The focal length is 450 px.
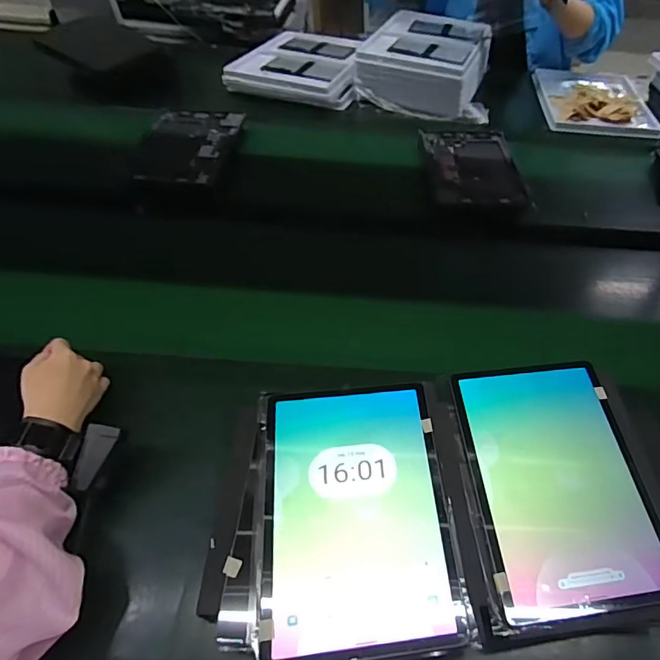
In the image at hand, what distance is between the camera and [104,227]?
1.497 metres

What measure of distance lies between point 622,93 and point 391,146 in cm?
62.8

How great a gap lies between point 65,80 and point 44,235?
1.335 ft

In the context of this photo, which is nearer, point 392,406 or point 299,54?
point 392,406

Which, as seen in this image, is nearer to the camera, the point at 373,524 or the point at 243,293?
the point at 373,524

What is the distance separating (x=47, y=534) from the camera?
0.417m

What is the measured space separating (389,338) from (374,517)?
12.31 inches

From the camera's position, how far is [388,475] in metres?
0.416

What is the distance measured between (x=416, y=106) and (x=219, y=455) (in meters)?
0.911

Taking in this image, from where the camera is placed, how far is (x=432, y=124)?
1.086 m

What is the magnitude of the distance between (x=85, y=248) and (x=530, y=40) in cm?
135.3

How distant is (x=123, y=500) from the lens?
481mm

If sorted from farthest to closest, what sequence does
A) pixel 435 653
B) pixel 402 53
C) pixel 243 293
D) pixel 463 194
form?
pixel 402 53
pixel 463 194
pixel 243 293
pixel 435 653

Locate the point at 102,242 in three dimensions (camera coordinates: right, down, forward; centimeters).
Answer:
(-63.5, -22.7, 151.4)

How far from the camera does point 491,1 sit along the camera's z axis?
4.172 ft

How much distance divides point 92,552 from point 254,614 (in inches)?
7.79

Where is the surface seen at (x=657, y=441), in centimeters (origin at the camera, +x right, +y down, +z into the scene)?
(36.8, 12.5, 44.2)

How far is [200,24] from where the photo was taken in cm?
137.9

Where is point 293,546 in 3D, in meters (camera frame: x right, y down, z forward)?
(-0.030, 0.192, 0.382)

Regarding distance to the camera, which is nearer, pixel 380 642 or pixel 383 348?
pixel 380 642

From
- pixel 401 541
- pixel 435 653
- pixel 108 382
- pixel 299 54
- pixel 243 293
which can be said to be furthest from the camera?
pixel 299 54

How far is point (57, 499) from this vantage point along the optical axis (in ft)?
1.512

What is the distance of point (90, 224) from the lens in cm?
149.6
